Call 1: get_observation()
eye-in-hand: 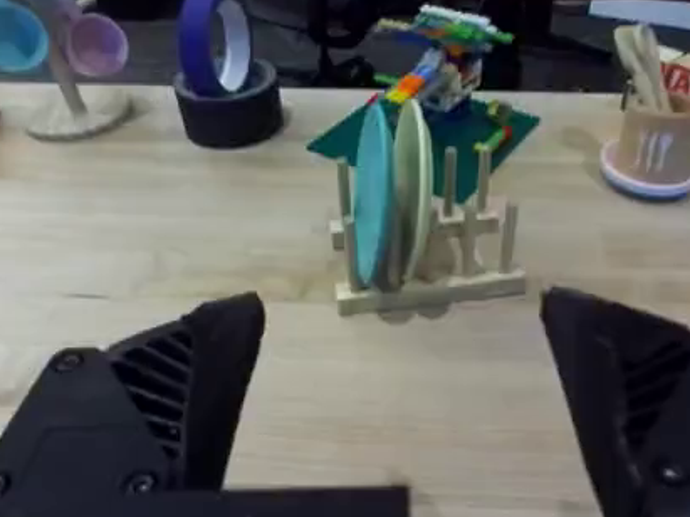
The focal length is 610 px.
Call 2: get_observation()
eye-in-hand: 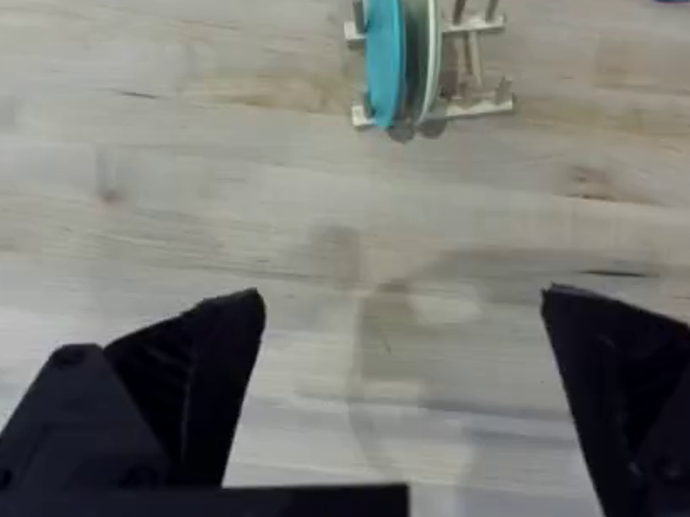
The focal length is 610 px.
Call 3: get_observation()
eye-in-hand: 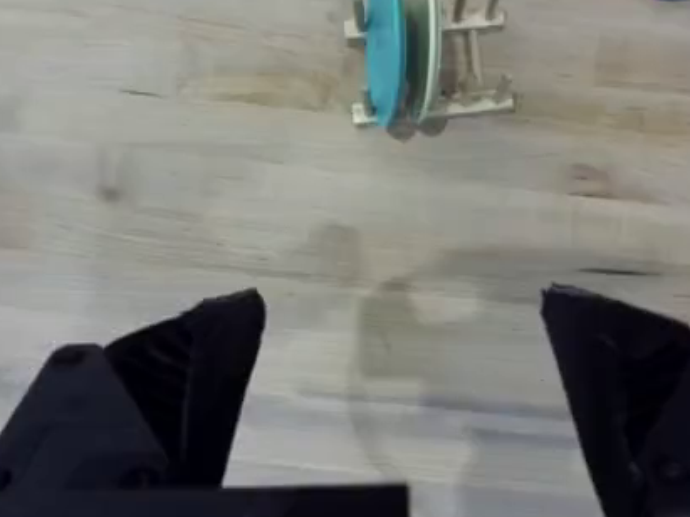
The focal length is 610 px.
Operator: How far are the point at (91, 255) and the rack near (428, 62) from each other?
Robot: approximately 305 millimeters
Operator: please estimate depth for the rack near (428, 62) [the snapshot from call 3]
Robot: approximately 382 millimeters
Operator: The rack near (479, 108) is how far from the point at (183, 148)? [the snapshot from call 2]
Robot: approximately 236 millimeters
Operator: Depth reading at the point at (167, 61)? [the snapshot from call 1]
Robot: approximately 2758 millimeters
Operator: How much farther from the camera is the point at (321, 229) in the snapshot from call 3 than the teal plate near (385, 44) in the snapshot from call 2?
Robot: 83 millimeters
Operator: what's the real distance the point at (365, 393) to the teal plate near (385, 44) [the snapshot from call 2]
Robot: approximately 260 millimeters
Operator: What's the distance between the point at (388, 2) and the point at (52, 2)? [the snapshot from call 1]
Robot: approximately 1614 millimeters
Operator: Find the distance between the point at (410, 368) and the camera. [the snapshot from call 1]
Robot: approximately 370 millimeters
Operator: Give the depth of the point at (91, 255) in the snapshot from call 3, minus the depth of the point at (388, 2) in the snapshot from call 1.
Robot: -1490 millimeters
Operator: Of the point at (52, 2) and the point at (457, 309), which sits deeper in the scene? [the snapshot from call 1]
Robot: the point at (52, 2)
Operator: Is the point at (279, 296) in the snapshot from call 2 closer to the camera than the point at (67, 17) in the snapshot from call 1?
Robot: yes
